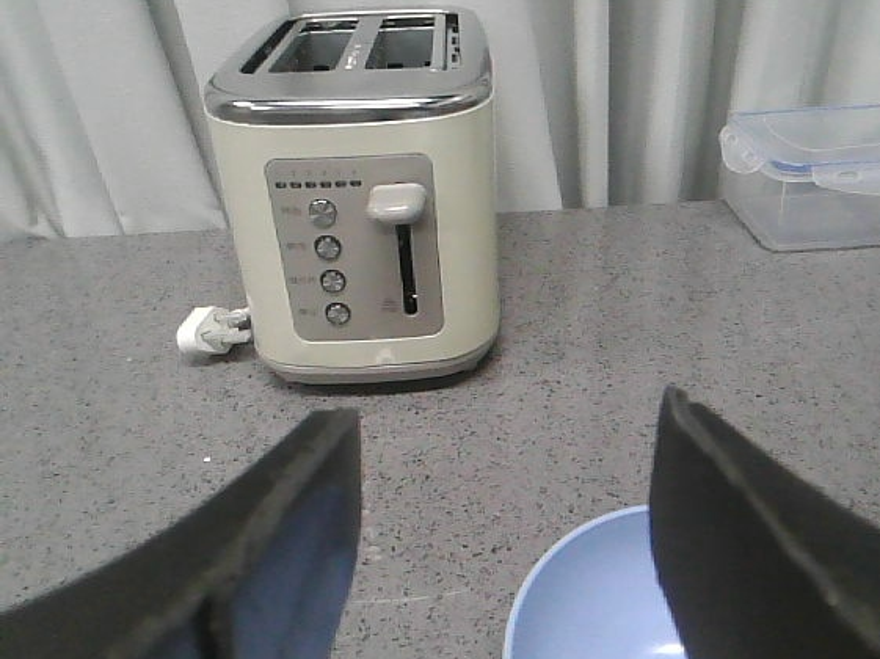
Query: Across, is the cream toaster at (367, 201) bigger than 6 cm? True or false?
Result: true
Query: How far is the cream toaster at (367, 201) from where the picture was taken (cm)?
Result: 39.2 cm
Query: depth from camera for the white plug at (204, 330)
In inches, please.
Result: 19.1 in
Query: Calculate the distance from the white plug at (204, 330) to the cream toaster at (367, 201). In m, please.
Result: 0.166 m
